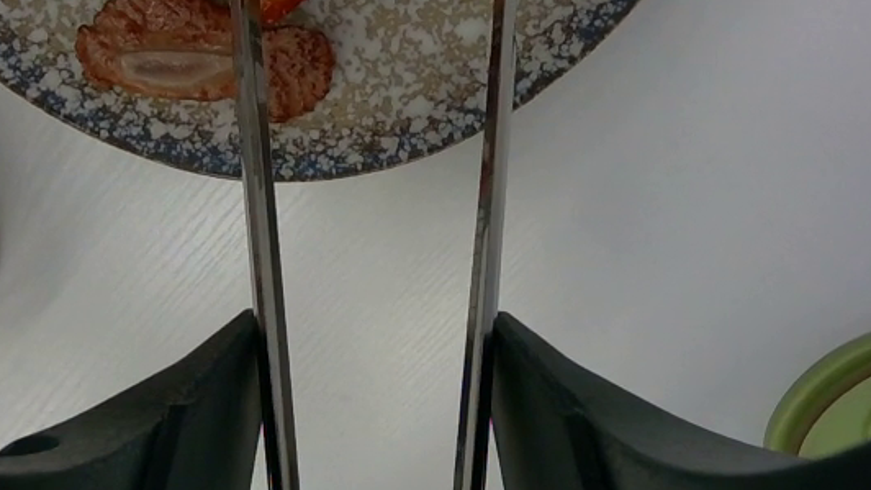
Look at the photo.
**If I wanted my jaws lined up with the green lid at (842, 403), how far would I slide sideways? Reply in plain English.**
The side offset from the fingertips to the green lid at (842, 403) works out to 212 millimeters to the right.

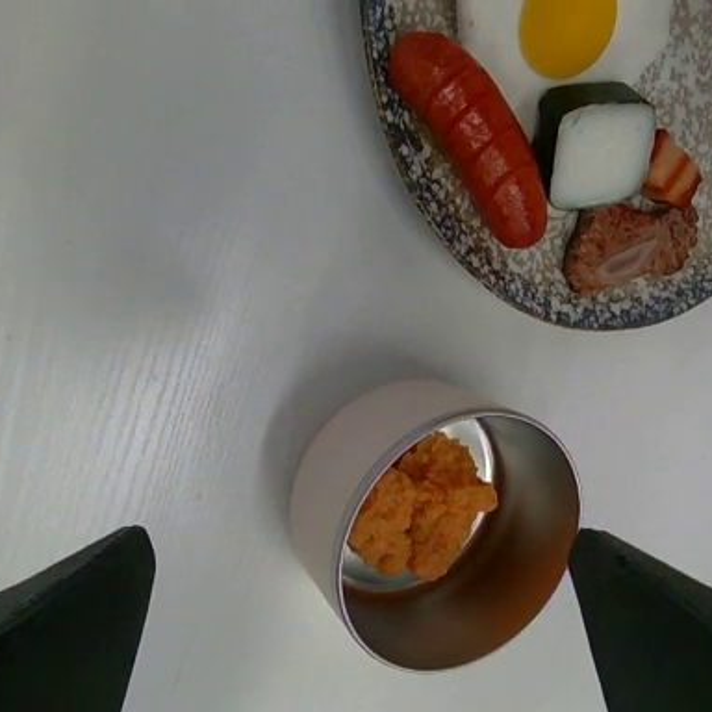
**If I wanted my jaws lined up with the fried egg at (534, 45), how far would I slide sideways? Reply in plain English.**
The side offset from the fingertips to the fried egg at (534, 45) works out to 61 millimeters to the right.

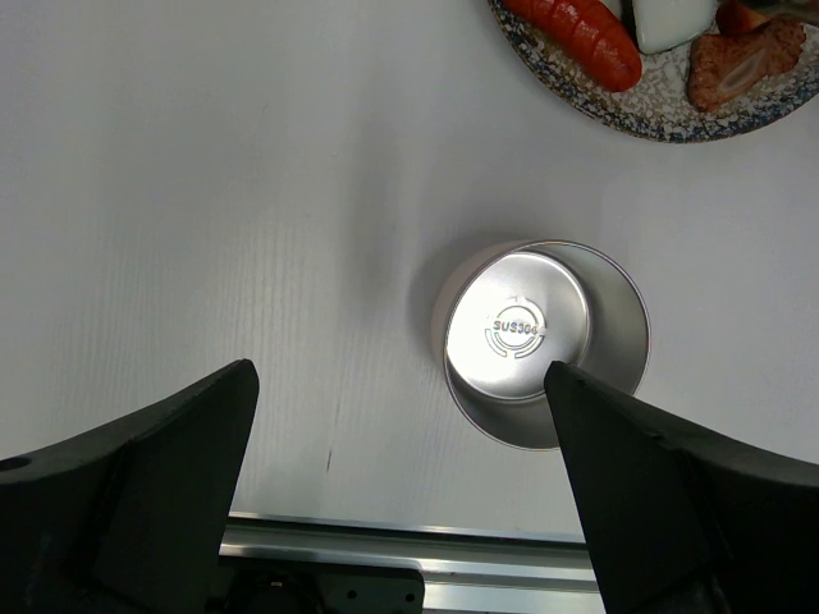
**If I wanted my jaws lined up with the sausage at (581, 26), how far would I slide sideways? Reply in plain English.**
The side offset from the fingertips to the sausage at (581, 26) works out to 93 millimeters to the right.

